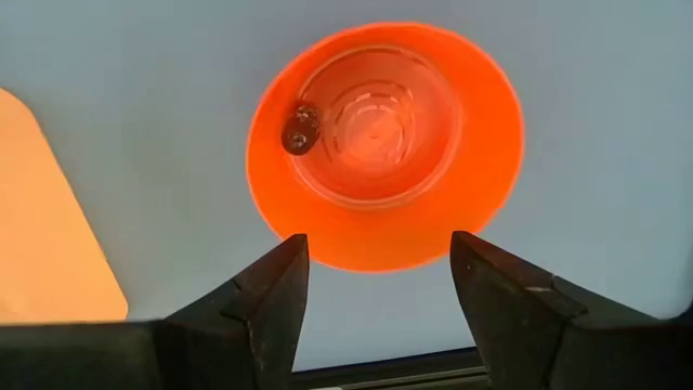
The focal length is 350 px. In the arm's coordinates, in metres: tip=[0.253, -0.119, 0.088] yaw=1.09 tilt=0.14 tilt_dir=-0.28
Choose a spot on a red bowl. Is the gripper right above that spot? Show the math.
Red bowl: pixel (384, 142)
Where the gripper would land: (360, 147)
Offset right in the picture ≈ 0.013 m
Offset up in the picture ≈ 0.003 m
Picture right, in the arm's axes = (cos(yaw), sin(yaw)) = (cos(1.09), sin(1.09)) = (0.462, 0.887)
Picture up, in the arm's axes = (-sin(yaw), cos(yaw)) = (-0.887, 0.462)
Move = offset right · picture right + offset up · picture up = 0.013 · (0.462, 0.887) + 0.003 · (-0.887, 0.462) = (0.003, 0.013) m
Target = tip + move = (0.253, -0.119) + (0.003, 0.013) = (0.256, -0.106) m
Length of the move = √(0.003² + 0.013²) = 0.013 m
Lined up (within 0.02 m)? 0.013 < 0.02, so yes
